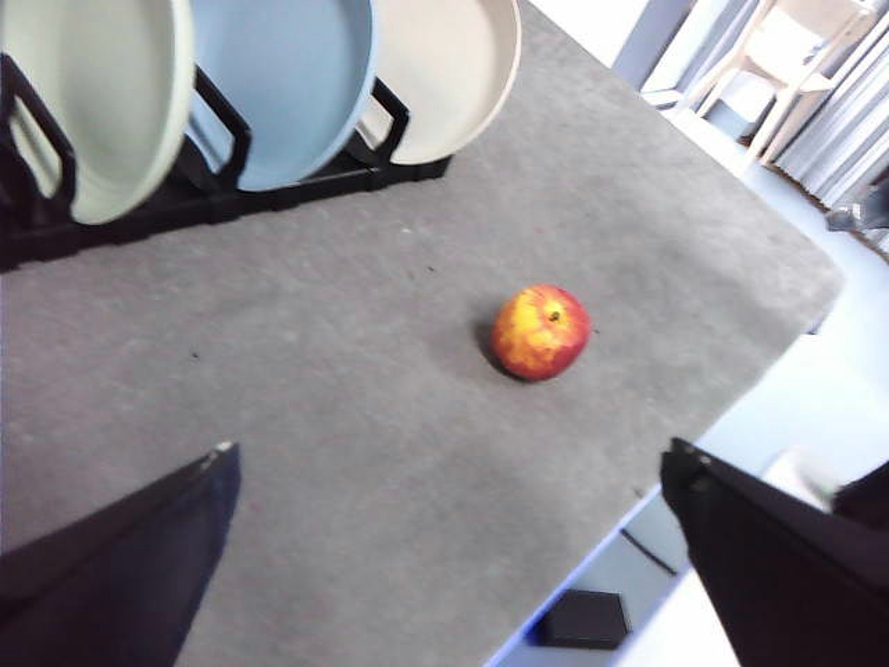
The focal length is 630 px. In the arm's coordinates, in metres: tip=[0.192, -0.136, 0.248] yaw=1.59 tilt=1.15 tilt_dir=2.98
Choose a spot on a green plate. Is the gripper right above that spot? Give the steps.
Green plate: at (97, 97)
Where the gripper would land: below the picture
Gap right in the picture ≈ -0.191 m
Gap up in the picture ≈ 0.333 m
Picture right, in the arm's axes = (cos(yaw), sin(yaw)) = (cos(1.59), sin(1.59)) = (-0.019, 1.000)
Picture up, in the arm's axes = (-sin(yaw), cos(yaw)) = (-1.000, -0.019)
Move = gap right * picture right + gap up * picture up = -0.191 * (-0.019, 1.000) + 0.333 * (-1.000, -0.019) = (-0.329, -0.197) m
Target = tip + move = (0.192, -0.136) + (-0.329, -0.197) = (-0.137, -0.333) m
Length of the move = sqrt((-0.329)^2 + (-0.197)^2) = 0.383 m
Lined up (within 0.02 m)? 0.383 >= 0.02, so no
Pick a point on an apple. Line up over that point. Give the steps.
Apple: at (541, 332)
Where the gripper would land: below the picture
Gap right in the picture ≈ 0.139 m
Gap up in the picture ≈ 0.247 m
Picture right, in the arm's axes = (cos(yaw), sin(yaw)) = (cos(1.59), sin(1.59)) = (-0.019, 1.000)
Picture up, in the arm's axes = (-sin(yaw), cos(yaw)) = (-1.000, -0.019)
Move = gap right * picture right + gap up * picture up = 0.139 * (-0.019, 1.000) + 0.247 * (-1.000, -0.019) = (-0.250, 0.134) m
Target = tip + move = (0.192, -0.136) + (-0.250, 0.134) = (-0.058, -0.002) m
Length of the move = sqrt((-0.250)^2 + 0.134^2) = 0.284 m
Lined up to begin with (within 0.02 m)? 0.284 >= 0.02, so no
